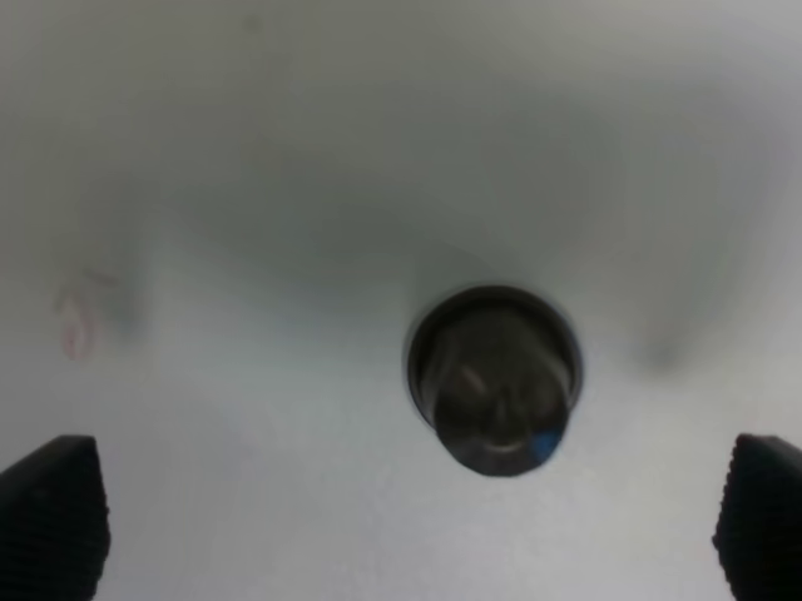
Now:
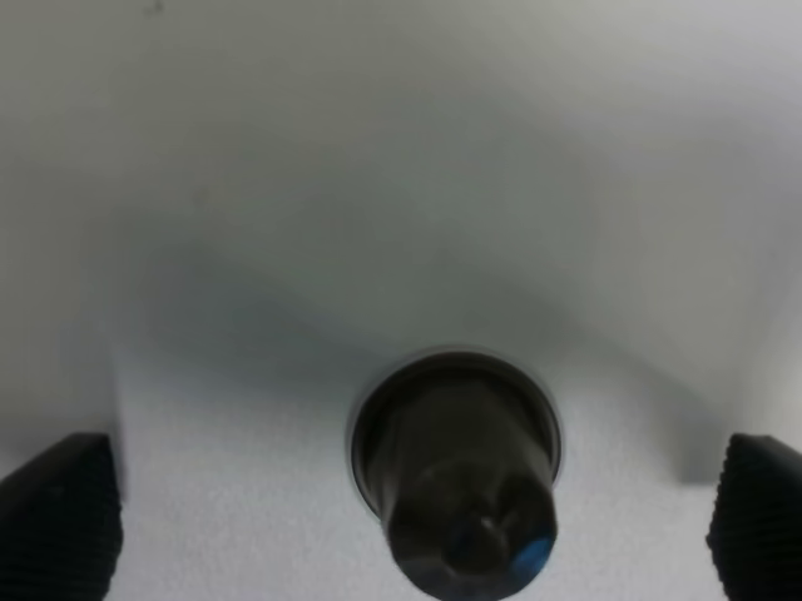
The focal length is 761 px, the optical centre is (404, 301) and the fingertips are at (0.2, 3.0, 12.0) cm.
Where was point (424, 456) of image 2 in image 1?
[461, 357]
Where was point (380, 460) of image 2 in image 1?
[429, 372]
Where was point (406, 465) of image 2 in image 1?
[447, 366]
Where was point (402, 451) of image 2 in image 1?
[446, 358]
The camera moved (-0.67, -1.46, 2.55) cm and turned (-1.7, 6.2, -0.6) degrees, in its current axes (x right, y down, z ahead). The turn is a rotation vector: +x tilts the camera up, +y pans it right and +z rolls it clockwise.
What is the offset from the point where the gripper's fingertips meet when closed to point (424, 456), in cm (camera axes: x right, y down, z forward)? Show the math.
Same point in image 1: (461, 357)
Lens distortion: small
With the camera's turn undone = (461, 357) rotated by (1.7, -6.2, 0.6) degrees = (378, 334)
Disparity in y = 334 - 456 = -122 px
Pixels from centre = 334 - 301 = 33 px
Depth = (focal length · move down - pixels from centre · move ahead) / disparity = (761 · (-1.46) - 33 · 2.55) / (-122) = (-1111.06 - 84.15) / (-122) = -1195.21 / (-122) = 9.8 cm
Right of the camera = (x - centre x) · depth / focal length = (424 - 404) · 9.8 / 761 = 0.3 cm
Down from the camera = (y - centre y) · depth / focal length = (456 - 301) · 9.8 / 761 = 2.0 cm
Offset = (right, down, depth) - fingertips = (0.3, 2.0, 9.8) - (0.2, 3.0, 12.0) = (0.1, -1.0, -2.2) cm
Is that point where the fingertips would close? maybe
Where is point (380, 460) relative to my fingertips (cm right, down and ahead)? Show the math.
Same point in image 1: (429, 372)
Lens distortion: small
With the camera's turn undone = (429, 372) rotated by (1.7, -6.2, 0.6) degrees = (346, 349)
Disparity in y = 349 - 460 = -111 px
Pixels from centre = 349 - 301 = 48 px
Depth = (focal length · move down - pixels from centre · move ahead) / disparity = (761 · (-1.46) - 48 · 2.55) / (-111) = (-1111.06 - 122.4) / (-111) = -1233.46 / (-111) = 11.1 cm
Right of the camera = (x - centre x) · depth / focal length = (380 - 404) · 11.1 / 761 = -0.4 cm
Down from the camera = (y - centre y) · depth / focal length = (460 - 301) · 11.1 / 761 = 2.3 cm
Offset = (right, down, depth) - fingertips = (-0.4, 2.3, 11.1) - (0.2, 3.0, 12.0) = (-0.6, -0.7, -0.9) cm
Is that point where the fingertips would close? yes
